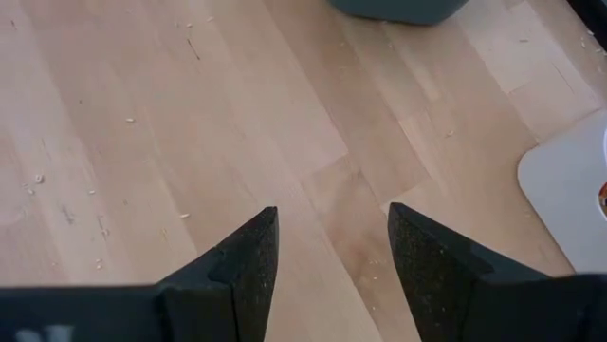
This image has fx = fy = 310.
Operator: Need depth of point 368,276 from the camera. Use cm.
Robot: 23.5 cm.
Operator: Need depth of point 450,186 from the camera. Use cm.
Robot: 25.0 cm.
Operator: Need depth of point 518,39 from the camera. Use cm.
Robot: 27.6 cm.
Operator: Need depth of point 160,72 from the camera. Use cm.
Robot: 26.2 cm.
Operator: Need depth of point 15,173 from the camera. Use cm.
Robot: 24.3 cm.
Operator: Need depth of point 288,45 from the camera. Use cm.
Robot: 27.2 cm.
